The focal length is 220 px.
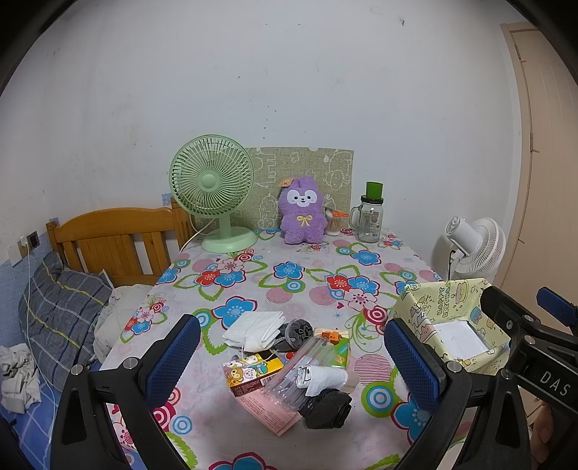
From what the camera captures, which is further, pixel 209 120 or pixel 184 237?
pixel 184 237

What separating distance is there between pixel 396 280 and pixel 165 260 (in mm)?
795

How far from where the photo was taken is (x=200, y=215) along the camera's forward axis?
1.778 ft

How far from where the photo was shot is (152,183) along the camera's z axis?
66.7cm

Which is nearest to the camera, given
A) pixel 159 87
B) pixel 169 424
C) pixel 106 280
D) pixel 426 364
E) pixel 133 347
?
pixel 426 364

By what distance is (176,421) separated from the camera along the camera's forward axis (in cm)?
18.6

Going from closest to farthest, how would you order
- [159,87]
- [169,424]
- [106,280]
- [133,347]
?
1. [169,424]
2. [133,347]
3. [159,87]
4. [106,280]

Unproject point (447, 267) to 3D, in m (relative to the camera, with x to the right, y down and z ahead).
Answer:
(0.780, 0.072, 0.913)

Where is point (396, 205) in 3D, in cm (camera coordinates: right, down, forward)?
(40.3, -18.2, 76.9)

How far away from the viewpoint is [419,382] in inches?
2.59

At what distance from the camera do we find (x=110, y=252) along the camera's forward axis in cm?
72.8

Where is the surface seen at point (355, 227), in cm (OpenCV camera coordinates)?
(21.5, -8.3, 72.2)

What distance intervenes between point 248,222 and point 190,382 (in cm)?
59.5

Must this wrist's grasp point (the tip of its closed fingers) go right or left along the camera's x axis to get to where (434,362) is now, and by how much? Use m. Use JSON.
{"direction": "right", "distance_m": 0.056}

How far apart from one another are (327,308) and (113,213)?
0.853 metres

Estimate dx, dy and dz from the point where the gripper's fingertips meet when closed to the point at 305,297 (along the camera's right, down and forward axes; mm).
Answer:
(28, 52, 299)

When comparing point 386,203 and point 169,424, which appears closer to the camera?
point 169,424

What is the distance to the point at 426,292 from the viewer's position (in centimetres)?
28.8

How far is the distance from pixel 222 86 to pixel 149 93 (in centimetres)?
28.8

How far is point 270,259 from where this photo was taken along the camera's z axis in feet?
1.869

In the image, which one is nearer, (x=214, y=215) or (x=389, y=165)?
(x=214, y=215)

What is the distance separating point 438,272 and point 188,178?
1.108m

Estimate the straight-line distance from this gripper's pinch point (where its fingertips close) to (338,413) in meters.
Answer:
0.145

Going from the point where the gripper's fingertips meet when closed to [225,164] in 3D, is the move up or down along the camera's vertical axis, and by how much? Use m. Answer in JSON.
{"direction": "up", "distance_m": 0.238}

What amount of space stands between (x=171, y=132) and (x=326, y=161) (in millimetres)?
549

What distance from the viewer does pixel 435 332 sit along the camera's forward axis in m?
0.199

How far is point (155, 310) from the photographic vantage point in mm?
372
